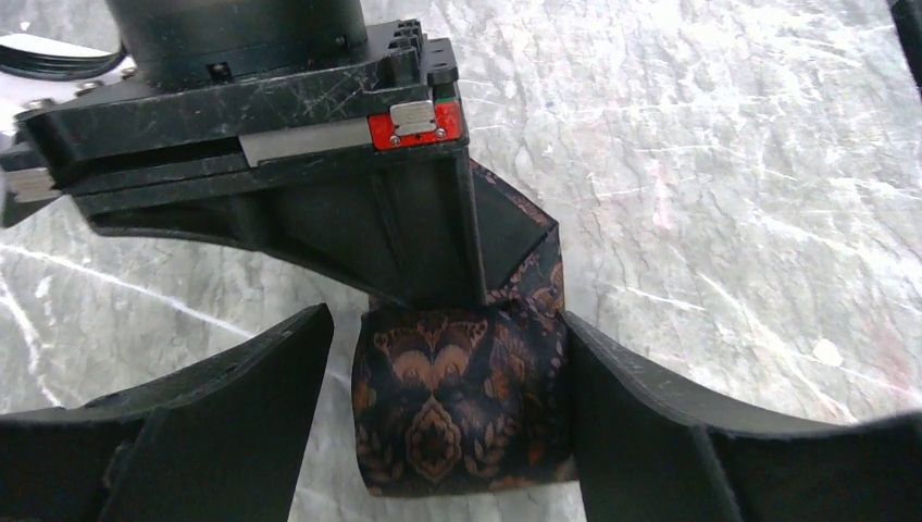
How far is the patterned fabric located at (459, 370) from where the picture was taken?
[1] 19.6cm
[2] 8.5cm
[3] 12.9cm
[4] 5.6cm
[3]
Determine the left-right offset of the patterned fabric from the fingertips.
Right 0.6cm
